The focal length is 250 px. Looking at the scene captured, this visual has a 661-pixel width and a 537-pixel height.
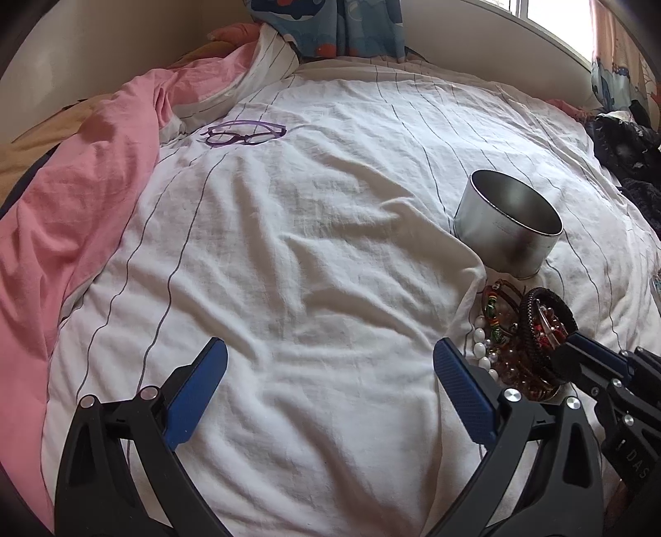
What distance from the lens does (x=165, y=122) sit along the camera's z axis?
29.2cm

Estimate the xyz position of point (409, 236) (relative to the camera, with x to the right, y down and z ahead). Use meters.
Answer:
(0.057, -0.024, 0.173)

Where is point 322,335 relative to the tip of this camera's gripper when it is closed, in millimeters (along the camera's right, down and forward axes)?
(-3, 2, 9)

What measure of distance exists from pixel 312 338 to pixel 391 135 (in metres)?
0.288

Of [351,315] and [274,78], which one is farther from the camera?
[274,78]

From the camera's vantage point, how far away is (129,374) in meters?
0.107

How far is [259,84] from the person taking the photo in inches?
18.44

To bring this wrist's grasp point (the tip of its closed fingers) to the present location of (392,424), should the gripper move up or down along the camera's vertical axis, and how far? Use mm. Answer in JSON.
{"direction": "down", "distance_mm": 36}

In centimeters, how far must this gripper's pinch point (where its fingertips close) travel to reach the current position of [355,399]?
3.7

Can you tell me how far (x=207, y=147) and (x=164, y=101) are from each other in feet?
0.441

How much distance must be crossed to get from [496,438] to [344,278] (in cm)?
12.5

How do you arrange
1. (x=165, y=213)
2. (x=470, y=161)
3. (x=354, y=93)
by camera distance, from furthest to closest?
(x=354, y=93) → (x=470, y=161) → (x=165, y=213)

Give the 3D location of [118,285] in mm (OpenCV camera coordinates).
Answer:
(-172, 13, 157)

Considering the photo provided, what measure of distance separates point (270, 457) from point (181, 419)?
4.9cm

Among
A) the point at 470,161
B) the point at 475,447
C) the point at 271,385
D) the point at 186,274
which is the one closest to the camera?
the point at 475,447

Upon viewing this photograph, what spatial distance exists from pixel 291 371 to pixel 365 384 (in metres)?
0.038

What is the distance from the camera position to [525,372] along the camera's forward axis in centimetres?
11.2

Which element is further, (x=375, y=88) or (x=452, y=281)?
(x=375, y=88)

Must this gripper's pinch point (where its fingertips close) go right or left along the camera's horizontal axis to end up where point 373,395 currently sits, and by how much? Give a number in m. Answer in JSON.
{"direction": "right", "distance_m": 0.022}

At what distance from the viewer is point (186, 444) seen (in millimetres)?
88

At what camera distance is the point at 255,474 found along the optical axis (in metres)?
0.083

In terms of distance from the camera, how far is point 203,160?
0.821 feet

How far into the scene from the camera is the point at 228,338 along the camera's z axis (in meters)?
0.139

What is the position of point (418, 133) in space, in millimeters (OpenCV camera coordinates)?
(139, -209, 336)

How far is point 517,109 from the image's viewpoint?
0.511 metres

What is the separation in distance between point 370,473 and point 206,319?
125mm

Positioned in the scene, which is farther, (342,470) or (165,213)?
(165,213)
